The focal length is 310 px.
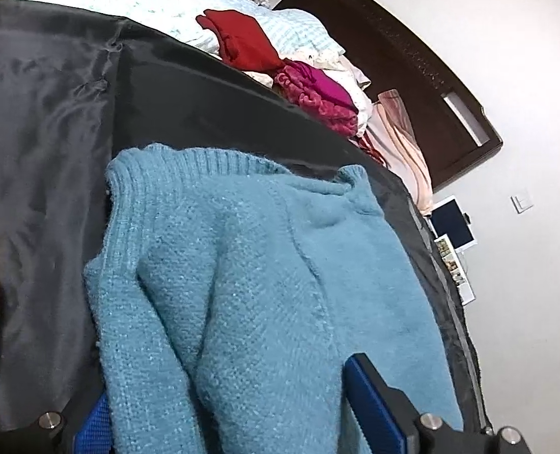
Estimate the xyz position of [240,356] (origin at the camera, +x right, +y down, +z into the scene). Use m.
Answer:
(-0.011, 0.037, 0.084)

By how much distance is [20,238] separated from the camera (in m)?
0.097

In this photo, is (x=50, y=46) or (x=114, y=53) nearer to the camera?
(x=50, y=46)

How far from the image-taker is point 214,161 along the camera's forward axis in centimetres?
16.3

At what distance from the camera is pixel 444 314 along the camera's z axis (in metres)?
0.440

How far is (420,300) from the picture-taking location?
0.214 meters

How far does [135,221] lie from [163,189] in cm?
2.3

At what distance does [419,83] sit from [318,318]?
65.84 inches

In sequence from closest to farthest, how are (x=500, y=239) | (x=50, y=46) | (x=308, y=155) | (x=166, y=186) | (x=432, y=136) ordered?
(x=166, y=186)
(x=50, y=46)
(x=308, y=155)
(x=500, y=239)
(x=432, y=136)

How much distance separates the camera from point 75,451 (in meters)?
0.050

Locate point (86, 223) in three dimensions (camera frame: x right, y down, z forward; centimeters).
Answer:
(-8.8, -0.4, 12.3)

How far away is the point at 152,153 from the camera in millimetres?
146

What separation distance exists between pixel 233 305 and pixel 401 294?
154 millimetres

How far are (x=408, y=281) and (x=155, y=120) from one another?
215 millimetres

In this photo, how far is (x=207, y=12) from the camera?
824 mm

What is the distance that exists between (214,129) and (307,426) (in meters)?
0.217

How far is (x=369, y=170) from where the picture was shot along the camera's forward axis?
19.10 inches

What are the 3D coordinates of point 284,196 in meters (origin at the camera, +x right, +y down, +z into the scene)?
(0.003, -0.017, 0.173)

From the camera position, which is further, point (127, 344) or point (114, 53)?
point (114, 53)

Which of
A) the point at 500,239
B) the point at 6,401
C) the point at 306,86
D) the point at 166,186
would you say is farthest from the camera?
the point at 500,239

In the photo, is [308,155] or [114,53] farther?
[308,155]

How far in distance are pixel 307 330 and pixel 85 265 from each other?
9.4 cm

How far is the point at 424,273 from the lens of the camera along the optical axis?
1.473ft
